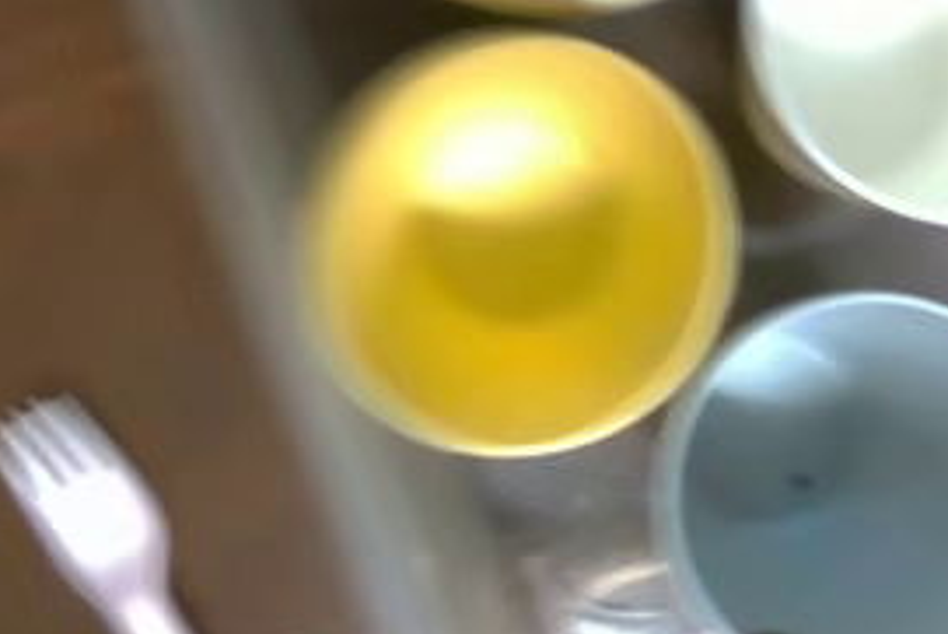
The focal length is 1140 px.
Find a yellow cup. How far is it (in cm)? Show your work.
Position in the image: (519, 215)
Edge pixels: (306, 243), (736, 243)
Apparent size = 736 - 306 = 430 px
True size ≈ 7.8 cm
Distance from the camera = focal length * true size / apparent size = 1140 * 7.8 / 430 = 20.7 cm
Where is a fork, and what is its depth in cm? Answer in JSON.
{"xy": [68, 471], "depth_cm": 29.9}
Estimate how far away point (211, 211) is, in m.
0.297
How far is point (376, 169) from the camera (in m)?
0.207
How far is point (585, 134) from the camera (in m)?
0.221
